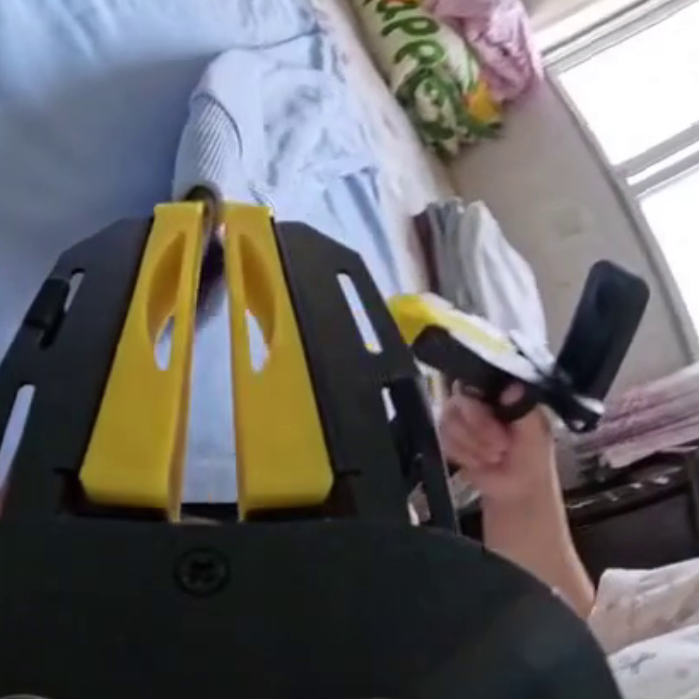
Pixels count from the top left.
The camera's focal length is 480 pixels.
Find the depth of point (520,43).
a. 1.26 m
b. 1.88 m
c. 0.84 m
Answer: b
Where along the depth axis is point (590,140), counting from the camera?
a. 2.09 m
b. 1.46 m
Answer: a
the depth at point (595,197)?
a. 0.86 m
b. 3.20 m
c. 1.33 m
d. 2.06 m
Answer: d
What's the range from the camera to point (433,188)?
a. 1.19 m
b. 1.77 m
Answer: b
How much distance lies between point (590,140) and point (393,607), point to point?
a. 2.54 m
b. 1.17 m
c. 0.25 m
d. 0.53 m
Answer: a
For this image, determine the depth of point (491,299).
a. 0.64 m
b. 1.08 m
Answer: b
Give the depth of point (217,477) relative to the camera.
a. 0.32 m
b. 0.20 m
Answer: a
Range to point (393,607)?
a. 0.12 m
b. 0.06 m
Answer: b
